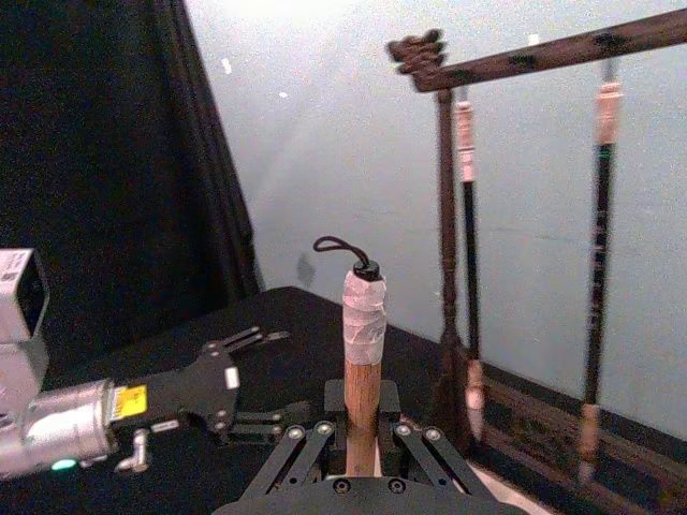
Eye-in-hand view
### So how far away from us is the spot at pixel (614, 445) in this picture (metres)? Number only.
0.256

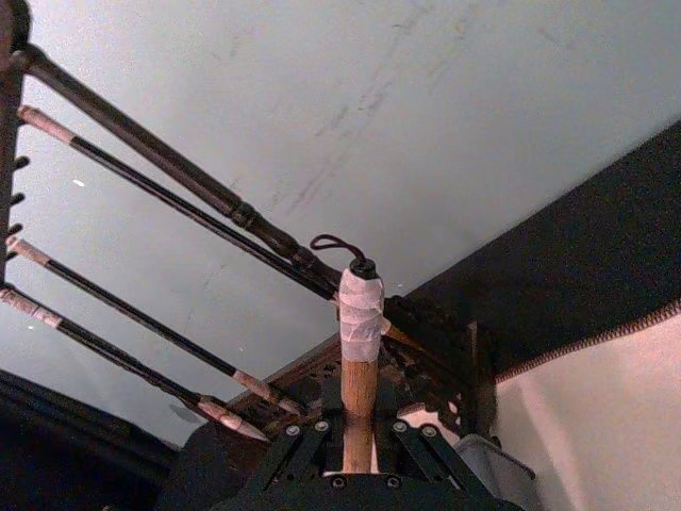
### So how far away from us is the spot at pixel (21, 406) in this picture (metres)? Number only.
0.876

